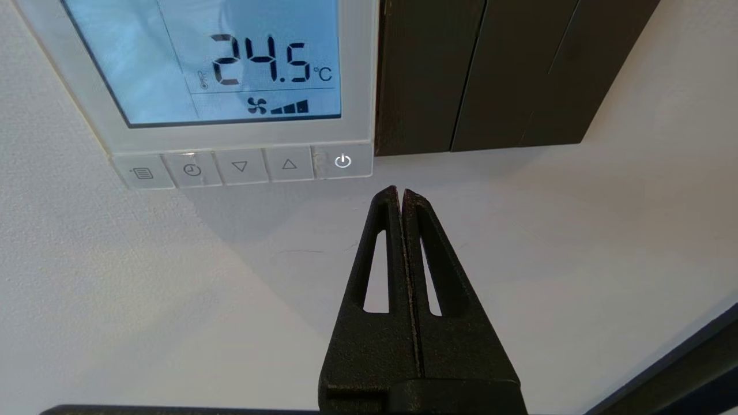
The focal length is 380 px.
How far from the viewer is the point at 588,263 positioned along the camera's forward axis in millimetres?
218

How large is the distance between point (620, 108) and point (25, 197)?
0.757 feet

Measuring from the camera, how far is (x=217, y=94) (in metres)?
0.107

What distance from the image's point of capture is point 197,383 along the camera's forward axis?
264 mm

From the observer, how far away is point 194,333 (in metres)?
0.225

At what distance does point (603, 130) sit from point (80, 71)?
0.178 meters

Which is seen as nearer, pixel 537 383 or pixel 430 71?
pixel 430 71

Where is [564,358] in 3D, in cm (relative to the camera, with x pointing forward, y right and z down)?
(32.6, 17.1, 12.7)

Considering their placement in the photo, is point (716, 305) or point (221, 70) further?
point (716, 305)

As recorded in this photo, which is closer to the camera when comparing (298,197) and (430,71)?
(430,71)

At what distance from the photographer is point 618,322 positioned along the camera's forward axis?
0.286m

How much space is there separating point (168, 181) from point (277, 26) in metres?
0.065

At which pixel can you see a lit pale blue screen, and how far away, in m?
[218,63], 0.101 m

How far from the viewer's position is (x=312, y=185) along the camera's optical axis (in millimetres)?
155

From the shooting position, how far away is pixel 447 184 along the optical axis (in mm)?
160

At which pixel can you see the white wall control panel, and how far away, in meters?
[358,68], 0.107 meters

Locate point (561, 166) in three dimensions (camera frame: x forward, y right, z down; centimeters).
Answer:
(16.1, 8.3, -2.0)

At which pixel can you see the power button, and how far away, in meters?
(342, 161), 0.130 meters

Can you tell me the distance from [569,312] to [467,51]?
0.221m

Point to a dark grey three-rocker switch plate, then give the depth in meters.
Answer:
(490,68), 0.118 meters

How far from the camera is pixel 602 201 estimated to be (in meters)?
0.179
